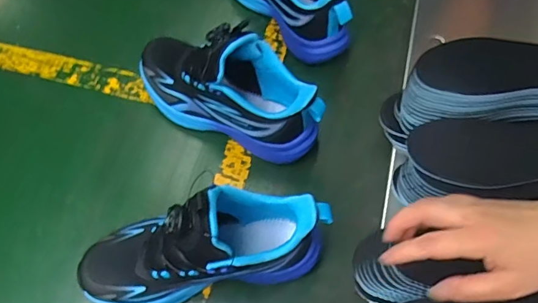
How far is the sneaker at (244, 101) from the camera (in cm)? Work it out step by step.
Opposite edges: (144, 46), (322, 119)
Physical span across the line of sight ≈ 21.5 cm
Span in pixels = √((322 − 144)² + (119 − 46)²) = 192 px
Focal length ≈ 460 px
Depth = focal length × physical span / span in pixels = 460 × 21.5 / 192 = 51.5 cm
